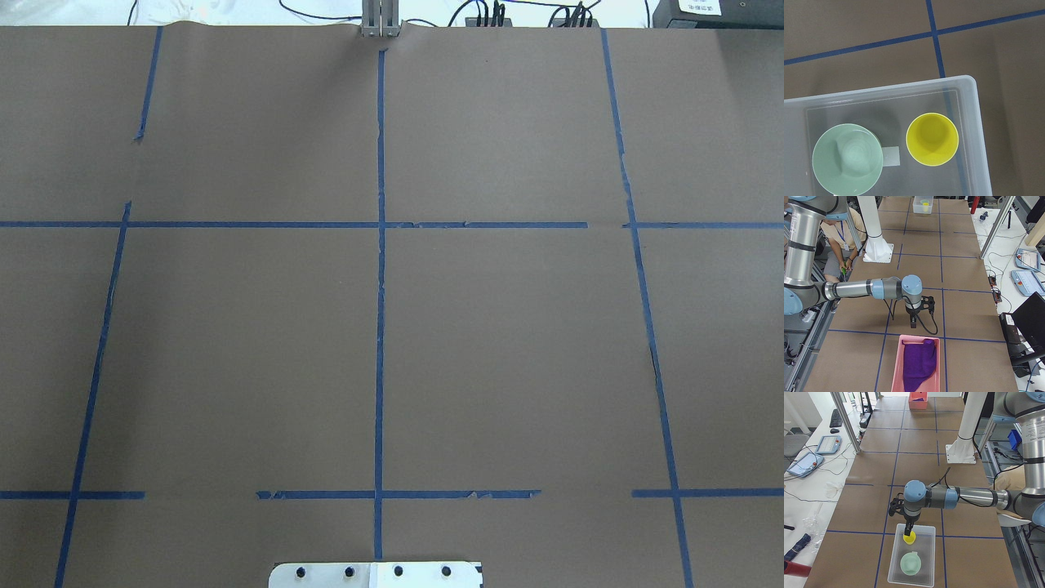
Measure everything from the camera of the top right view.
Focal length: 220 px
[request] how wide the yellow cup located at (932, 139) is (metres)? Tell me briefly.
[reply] The breadth of the yellow cup located at (932, 139) is about 0.077 m.
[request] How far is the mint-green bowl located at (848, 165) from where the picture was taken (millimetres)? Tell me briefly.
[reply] Measured from the camera, the mint-green bowl located at (848, 165) is 390 mm away.
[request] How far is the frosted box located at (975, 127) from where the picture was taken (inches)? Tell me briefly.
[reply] From the lens, the frosted box located at (975, 127) is about 12.5 in away.
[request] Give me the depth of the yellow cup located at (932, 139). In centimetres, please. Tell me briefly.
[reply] The distance between the lens and the yellow cup located at (932, 139) is 38.7 cm.
